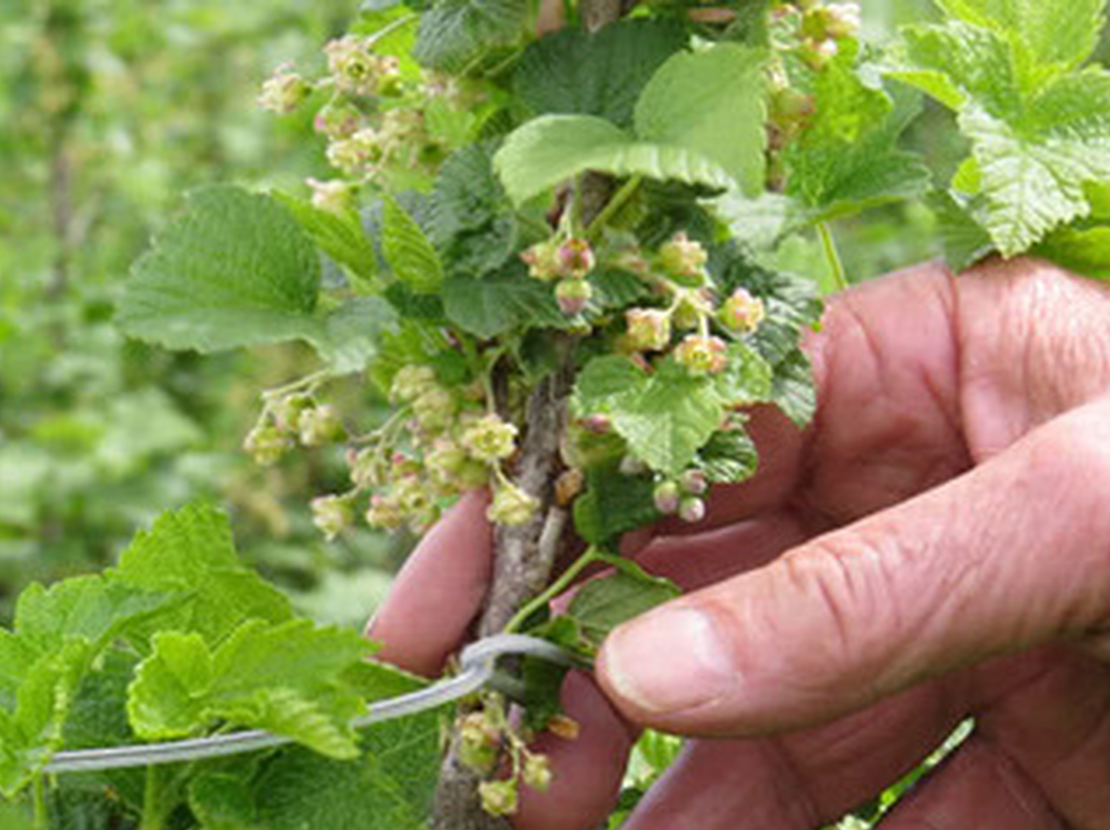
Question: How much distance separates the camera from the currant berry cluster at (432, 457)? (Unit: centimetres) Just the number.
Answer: 41.1

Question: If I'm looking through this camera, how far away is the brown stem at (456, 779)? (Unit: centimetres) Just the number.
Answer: 42.2

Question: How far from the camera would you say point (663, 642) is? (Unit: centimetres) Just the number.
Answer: 41.2

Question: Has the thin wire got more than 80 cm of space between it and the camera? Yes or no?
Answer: No.

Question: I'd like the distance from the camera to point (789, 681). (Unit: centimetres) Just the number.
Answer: 42.7

